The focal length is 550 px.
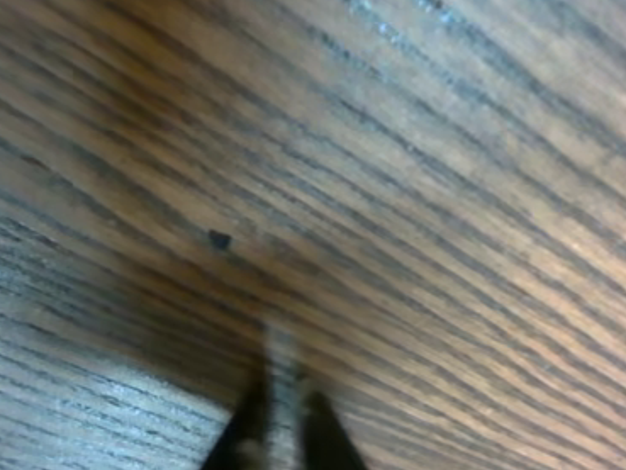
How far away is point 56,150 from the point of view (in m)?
0.073

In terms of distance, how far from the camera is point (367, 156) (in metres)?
0.081

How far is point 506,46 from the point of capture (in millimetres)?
78

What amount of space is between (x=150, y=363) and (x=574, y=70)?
0.079m

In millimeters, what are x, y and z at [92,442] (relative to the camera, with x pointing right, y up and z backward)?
(-38, -36, -94)

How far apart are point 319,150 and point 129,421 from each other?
0.056 meters

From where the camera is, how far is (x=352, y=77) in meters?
0.076

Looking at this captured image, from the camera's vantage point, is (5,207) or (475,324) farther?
(475,324)

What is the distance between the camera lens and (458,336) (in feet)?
0.320

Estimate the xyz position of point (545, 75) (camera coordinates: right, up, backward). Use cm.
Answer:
(3.4, 2.3, -8.1)

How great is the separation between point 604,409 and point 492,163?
0.060 m

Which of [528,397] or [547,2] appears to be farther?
[528,397]

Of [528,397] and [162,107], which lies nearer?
[162,107]

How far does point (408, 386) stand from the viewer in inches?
3.95

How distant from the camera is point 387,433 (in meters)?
0.104

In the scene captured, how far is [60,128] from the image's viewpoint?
0.072m

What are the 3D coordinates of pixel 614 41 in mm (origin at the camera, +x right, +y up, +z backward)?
(44, 28, -80)

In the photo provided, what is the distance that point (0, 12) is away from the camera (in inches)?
2.57

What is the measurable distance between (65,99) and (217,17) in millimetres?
23

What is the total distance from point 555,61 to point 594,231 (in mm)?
30

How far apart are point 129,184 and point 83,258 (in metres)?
0.014
